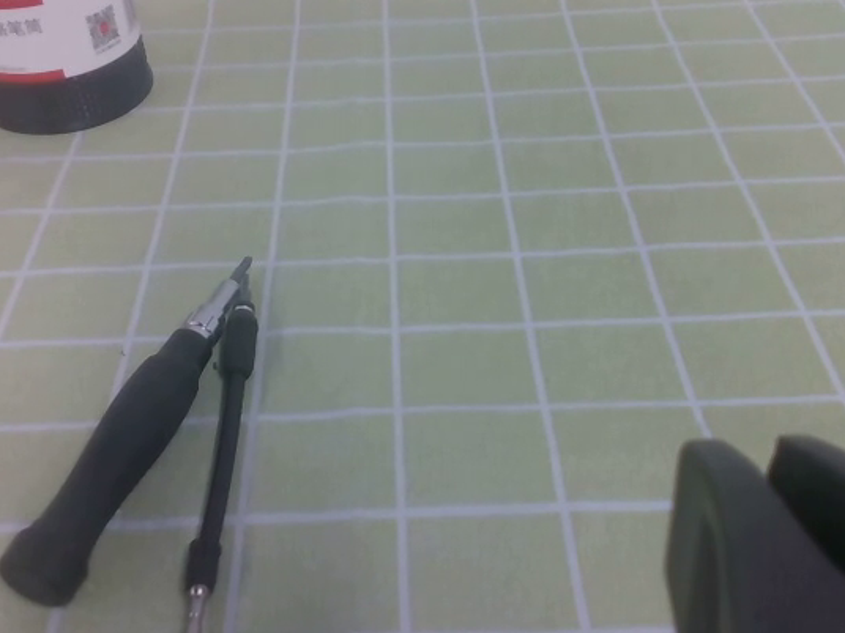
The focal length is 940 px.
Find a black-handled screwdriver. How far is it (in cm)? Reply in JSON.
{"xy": [44, 562], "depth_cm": 26.1}
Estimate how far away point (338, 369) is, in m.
0.334
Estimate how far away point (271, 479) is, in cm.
30.0
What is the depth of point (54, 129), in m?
0.446
